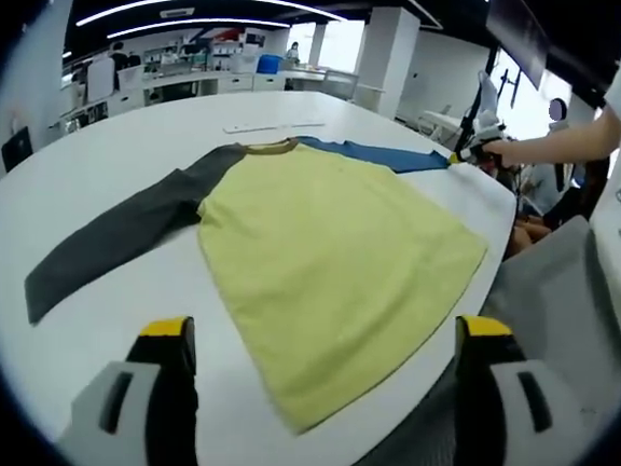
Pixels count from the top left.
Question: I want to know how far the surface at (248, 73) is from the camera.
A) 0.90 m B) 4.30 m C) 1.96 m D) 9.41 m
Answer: C

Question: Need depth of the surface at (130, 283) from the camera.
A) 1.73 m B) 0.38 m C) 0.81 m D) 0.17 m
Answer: D

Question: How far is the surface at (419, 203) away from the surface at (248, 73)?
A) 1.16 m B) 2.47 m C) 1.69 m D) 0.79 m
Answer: B

